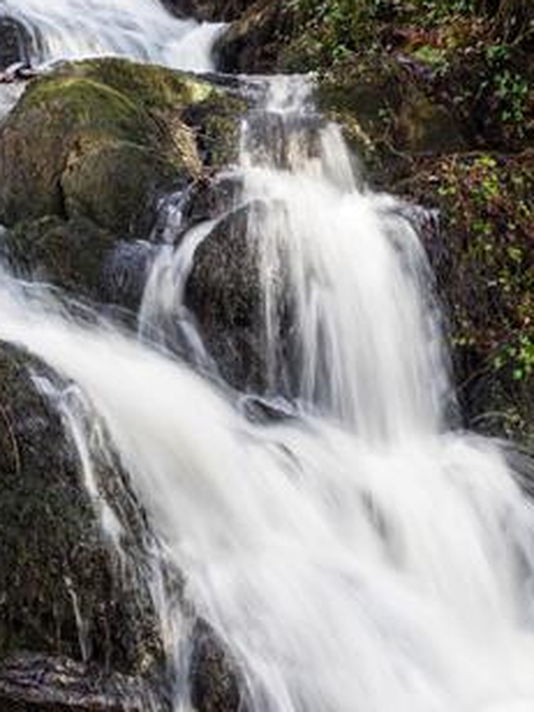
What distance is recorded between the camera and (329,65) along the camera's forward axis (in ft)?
26.6

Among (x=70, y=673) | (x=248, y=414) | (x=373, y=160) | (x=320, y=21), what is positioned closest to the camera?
(x=70, y=673)

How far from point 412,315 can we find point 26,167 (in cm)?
240

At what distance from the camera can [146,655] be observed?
3.84 m

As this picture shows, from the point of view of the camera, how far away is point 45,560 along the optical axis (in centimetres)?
378

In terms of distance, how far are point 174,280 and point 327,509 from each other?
1599mm

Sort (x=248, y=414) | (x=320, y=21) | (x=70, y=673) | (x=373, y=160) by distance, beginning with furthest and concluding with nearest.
(x=320, y=21) > (x=373, y=160) > (x=248, y=414) > (x=70, y=673)

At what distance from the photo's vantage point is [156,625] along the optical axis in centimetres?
393

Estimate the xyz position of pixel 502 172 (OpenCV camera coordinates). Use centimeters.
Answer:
(139, -109, 656)

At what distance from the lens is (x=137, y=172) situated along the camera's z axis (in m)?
6.25

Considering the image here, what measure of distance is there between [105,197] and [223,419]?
5.52 feet

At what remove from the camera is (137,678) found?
3769mm

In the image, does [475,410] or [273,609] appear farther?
[475,410]

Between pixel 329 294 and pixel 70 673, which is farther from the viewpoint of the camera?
pixel 329 294

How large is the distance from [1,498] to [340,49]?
17.2 ft

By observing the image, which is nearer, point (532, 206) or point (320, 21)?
point (532, 206)

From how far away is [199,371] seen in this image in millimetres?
5631

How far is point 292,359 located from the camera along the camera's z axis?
5795 mm

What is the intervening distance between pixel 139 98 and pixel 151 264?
1.51m

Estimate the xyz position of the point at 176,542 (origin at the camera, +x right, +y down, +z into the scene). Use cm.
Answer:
(-36, 75, 437)

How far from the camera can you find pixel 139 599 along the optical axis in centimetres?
394

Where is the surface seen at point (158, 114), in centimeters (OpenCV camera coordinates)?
(-69, -153, 682)

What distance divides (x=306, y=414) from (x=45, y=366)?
1.66 m
